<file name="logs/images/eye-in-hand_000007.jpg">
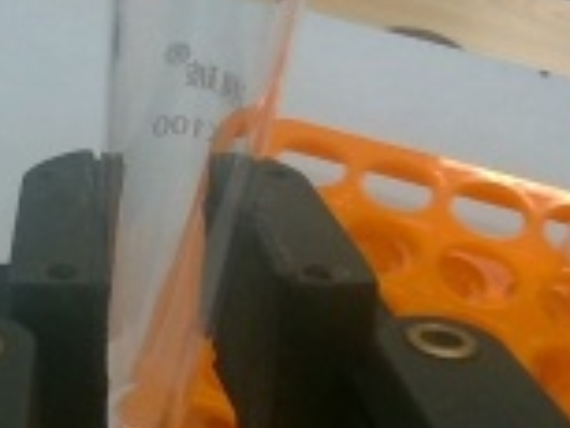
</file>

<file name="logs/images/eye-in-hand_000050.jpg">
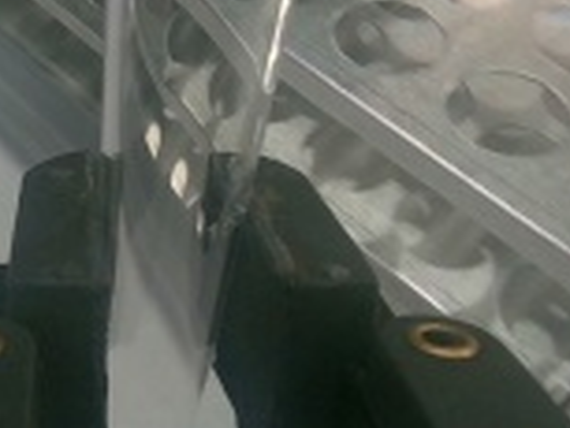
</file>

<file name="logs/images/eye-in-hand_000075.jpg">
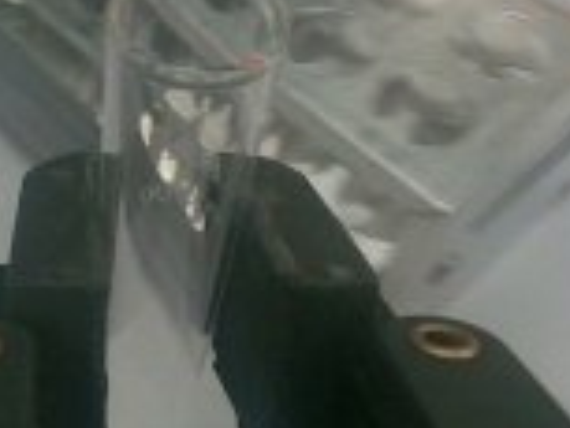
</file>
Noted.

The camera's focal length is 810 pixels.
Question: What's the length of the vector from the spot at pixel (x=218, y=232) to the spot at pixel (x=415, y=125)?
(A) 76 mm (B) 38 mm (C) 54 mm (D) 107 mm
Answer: A

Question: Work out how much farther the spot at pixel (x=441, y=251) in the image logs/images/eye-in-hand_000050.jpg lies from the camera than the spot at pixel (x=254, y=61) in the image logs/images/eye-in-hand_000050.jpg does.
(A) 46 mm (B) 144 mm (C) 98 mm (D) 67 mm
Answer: D

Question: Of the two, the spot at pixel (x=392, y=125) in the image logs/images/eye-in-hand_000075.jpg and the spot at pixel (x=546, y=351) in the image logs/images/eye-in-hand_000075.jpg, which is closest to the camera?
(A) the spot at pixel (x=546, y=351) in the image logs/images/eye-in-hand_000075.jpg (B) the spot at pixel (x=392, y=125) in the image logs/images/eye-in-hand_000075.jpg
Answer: B

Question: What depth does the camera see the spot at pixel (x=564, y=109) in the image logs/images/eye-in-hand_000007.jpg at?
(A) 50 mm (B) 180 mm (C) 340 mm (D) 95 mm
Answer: C

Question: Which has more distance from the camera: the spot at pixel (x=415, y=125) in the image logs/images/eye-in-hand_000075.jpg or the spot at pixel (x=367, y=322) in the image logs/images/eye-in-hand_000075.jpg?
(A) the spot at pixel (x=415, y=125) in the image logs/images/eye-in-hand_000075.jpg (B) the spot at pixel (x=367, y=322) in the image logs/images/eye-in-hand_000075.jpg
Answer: A

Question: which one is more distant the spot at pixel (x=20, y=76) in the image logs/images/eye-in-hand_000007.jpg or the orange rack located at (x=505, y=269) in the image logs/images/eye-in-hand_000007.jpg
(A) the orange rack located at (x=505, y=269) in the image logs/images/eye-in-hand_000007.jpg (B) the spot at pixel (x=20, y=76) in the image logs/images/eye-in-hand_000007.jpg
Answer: B

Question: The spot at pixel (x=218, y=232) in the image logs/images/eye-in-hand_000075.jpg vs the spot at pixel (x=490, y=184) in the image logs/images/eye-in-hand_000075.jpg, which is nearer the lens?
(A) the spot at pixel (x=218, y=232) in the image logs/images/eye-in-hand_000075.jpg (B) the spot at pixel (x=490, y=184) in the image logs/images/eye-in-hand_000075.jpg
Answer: A

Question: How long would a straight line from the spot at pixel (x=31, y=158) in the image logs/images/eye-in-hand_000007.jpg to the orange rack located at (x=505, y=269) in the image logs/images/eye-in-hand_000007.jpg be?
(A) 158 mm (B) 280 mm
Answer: A

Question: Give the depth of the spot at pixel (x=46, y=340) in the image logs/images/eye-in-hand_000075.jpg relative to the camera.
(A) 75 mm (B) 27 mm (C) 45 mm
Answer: A

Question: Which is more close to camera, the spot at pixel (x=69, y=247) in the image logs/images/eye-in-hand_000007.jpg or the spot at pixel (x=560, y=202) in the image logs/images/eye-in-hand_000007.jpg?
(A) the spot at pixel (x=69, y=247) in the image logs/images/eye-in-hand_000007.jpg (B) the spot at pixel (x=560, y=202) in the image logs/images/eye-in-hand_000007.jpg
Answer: A

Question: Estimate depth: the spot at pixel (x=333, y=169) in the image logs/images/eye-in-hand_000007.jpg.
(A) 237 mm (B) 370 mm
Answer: A

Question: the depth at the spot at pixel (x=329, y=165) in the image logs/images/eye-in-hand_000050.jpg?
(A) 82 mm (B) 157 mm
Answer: B

